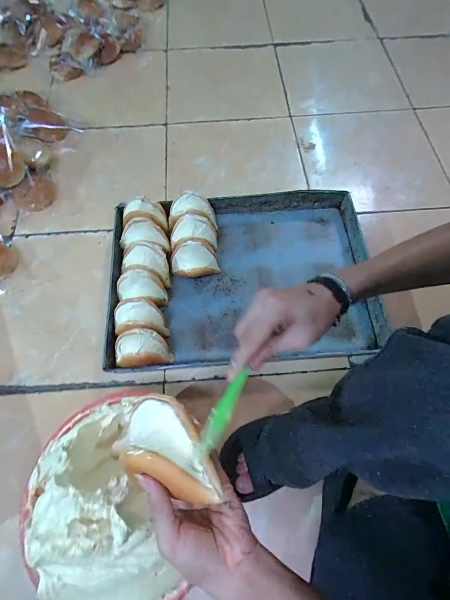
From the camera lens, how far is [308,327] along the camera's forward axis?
0.307m

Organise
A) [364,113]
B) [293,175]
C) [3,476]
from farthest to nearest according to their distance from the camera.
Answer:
[364,113] > [293,175] > [3,476]

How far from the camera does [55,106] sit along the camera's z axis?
36.78 inches

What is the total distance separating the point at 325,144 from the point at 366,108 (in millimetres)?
216

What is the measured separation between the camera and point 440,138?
3.083 ft

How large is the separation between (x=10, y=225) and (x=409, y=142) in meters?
1.166

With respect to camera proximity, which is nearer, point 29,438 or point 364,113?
point 29,438

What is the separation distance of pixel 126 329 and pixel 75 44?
1.023 m

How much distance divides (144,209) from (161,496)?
1.991 feet

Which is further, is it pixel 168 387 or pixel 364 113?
pixel 364 113

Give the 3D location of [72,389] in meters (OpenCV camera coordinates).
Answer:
(-0.324, 0.189, 0.627)

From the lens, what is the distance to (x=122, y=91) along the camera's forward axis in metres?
0.995

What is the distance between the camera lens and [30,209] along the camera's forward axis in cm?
78.2

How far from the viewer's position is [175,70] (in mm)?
996

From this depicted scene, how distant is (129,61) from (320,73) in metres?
0.713

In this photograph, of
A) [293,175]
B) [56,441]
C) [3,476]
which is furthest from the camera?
[293,175]

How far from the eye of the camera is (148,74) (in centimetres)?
102.6

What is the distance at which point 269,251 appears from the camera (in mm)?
754

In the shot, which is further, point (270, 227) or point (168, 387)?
point (270, 227)

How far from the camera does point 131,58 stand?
1.120m

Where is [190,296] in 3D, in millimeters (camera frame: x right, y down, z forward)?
(-81, -9, 701)

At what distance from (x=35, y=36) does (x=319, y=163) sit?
117.1cm

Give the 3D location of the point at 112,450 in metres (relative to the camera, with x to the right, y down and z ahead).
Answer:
(-0.186, 0.251, 0.491)
